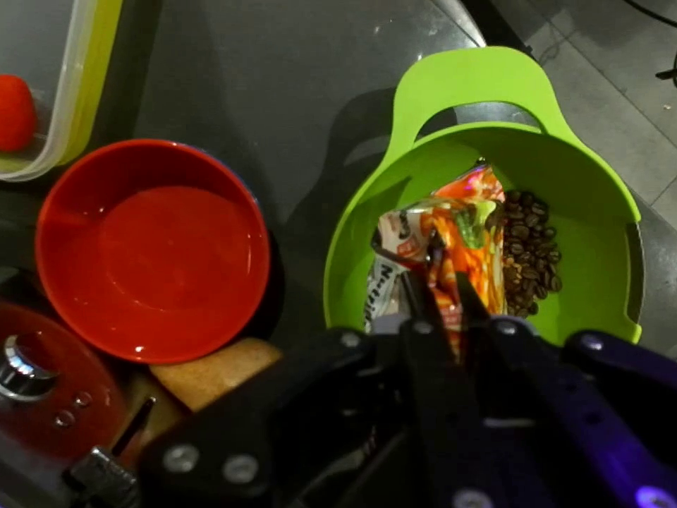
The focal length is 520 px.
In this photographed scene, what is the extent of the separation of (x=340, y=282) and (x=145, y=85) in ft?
0.627

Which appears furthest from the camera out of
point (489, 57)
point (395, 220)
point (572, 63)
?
point (572, 63)

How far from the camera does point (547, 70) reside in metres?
1.207

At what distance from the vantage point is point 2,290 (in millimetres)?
305

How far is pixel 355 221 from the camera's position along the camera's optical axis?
0.290 m

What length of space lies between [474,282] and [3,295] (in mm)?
275

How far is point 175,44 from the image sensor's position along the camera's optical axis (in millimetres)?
345

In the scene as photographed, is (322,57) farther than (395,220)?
Yes

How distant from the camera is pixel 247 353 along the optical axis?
0.339m

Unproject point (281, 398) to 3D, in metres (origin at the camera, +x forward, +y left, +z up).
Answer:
(0.100, 0.011, -0.028)

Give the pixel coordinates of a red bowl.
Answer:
[153, 247]

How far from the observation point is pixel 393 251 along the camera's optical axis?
17.7 centimetres

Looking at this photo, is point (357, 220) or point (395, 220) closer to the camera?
point (395, 220)

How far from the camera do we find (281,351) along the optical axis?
0.389 metres

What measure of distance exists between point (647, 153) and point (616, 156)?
0.079 m

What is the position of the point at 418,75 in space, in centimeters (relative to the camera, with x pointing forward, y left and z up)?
(27.5, -4.3, 9.5)

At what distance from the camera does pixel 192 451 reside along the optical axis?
8.6 centimetres

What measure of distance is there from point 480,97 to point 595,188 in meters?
0.093
